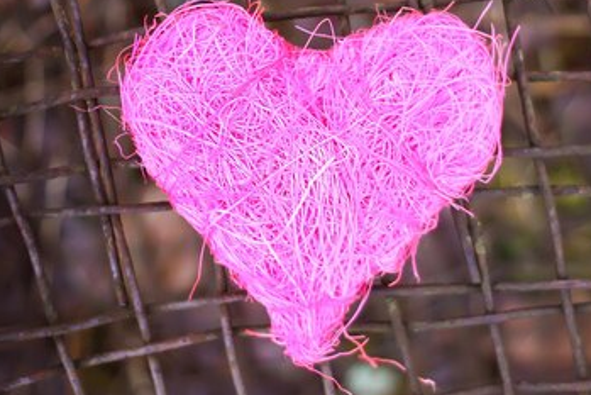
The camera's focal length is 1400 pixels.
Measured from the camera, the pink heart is 32.4 centimetres away.
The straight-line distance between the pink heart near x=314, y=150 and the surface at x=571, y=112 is 6.9 centimetres.
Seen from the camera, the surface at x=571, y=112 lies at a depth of 35.3 centimetres.
